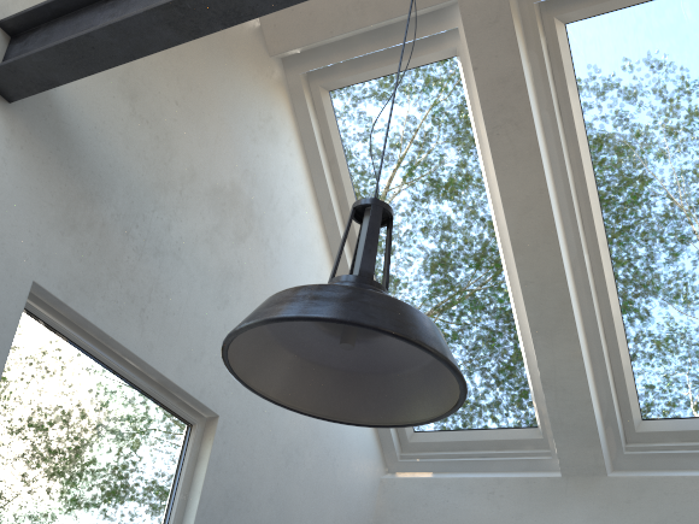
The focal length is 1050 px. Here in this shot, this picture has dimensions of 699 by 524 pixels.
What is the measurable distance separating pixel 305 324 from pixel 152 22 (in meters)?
1.16

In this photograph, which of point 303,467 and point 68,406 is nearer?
point 68,406

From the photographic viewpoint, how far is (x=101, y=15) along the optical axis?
2939mm

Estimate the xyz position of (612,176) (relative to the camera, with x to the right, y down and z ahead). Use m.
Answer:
(0.95, -0.30, 4.10)

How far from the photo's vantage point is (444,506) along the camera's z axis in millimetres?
4502

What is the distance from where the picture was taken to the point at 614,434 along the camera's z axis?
14.0ft

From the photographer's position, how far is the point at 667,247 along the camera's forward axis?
4081 mm

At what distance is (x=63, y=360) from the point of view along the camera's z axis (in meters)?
3.25

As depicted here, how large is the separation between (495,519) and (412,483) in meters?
0.43

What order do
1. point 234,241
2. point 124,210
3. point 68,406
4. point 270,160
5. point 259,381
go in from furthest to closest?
point 270,160, point 234,241, point 124,210, point 68,406, point 259,381

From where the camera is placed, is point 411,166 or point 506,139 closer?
point 506,139

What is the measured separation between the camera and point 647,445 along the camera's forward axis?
4.26 metres

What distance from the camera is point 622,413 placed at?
4293 millimetres

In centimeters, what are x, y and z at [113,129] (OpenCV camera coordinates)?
(-78, -44, 351)

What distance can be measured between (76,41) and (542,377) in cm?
229

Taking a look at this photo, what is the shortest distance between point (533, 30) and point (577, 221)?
2.31 feet

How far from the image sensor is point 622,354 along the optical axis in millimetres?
4235

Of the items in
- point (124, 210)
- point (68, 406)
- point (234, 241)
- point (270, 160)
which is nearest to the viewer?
point (68, 406)

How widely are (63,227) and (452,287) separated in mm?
1846

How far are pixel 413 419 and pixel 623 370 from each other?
8.05ft

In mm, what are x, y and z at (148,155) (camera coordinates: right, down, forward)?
(-688, -369, 3651)

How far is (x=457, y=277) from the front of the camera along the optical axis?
4.50 meters

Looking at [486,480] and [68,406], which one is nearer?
[68,406]
